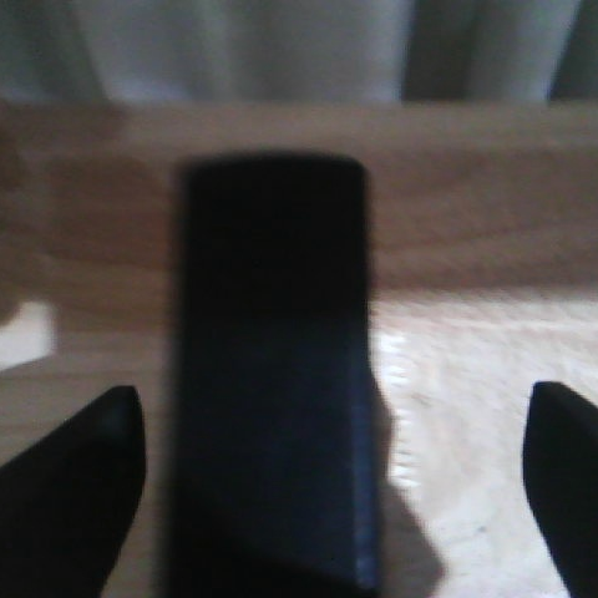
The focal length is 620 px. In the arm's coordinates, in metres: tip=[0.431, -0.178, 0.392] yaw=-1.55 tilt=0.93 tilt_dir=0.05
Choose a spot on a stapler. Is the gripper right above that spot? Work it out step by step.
Stapler: pixel (270, 375)
Where the gripper would land: (334, 431)
Error right in the picture ≈ -0.012 m
Error up in the picture ≈ 0.008 m
Picture right, in the arm's axes = (cos(yaw), sin(yaw)) = (cos(-1.55), sin(-1.55)) = (0.021, -1.000)
Picture up, in the arm's axes = (-sin(yaw), cos(yaw)) = (1.000, 0.021)
Move = error right × picture right + error up × picture up = -0.012 × (0.021, -1.000) + 0.008 × (1.000, 0.021) = (0.008, 0.012) m
Target = tip + move = (0.431, -0.178) + (0.008, 0.012) = (0.439, -0.166) m
Distance to move = √(0.008² + 0.012²) = 0.014 m
Lined up (within 0.02 m)? 0.014 < 0.02, so yes
